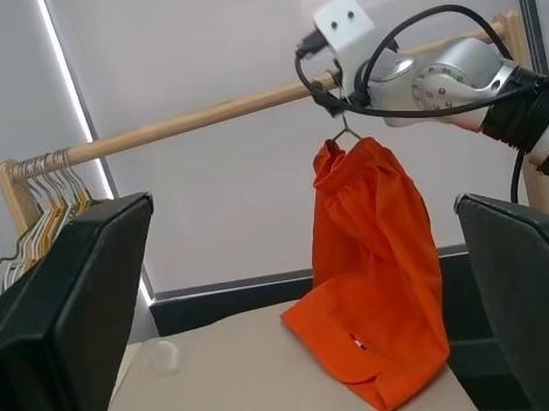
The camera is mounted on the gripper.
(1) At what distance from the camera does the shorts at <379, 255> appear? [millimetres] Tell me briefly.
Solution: Looks like 594 mm.
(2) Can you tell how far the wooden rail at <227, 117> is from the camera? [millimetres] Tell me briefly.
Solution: About 664 mm from the camera.
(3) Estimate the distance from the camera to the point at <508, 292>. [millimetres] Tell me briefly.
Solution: That's 88 mm.
